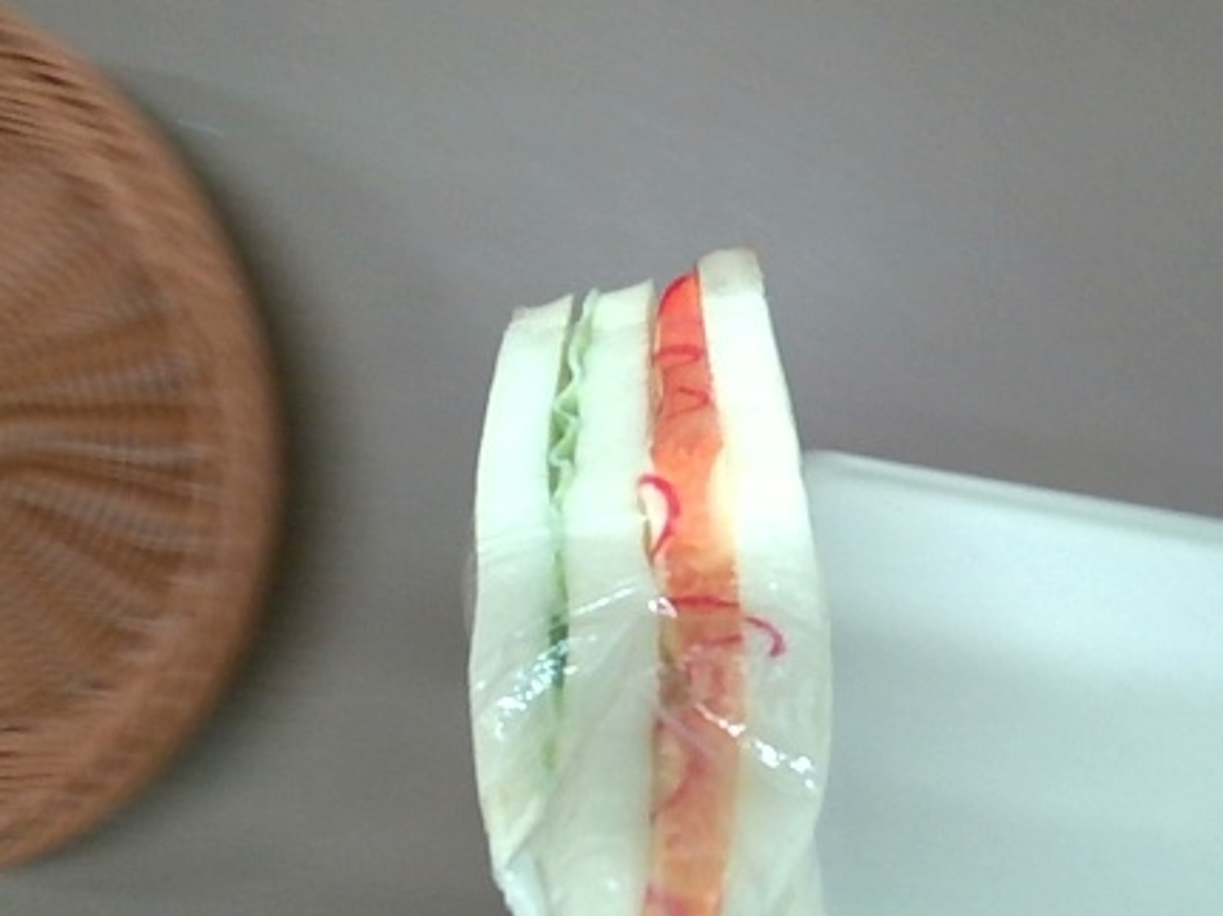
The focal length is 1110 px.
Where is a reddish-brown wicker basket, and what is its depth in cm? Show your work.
Location: (18, 436)
Endpoints: (52, 44), (52, 849)
Size in pixels = 849 - 44 = 805 px
True size ≈ 24.6 cm
Distance from the camera = focal length · true size / size in pixels = 1110 · 24.6 / 805 = 33.9 cm
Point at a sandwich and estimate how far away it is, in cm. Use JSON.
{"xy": [647, 635], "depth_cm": 14.9}
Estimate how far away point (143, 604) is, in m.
0.38
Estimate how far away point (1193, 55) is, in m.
0.37
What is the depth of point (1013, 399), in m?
0.38
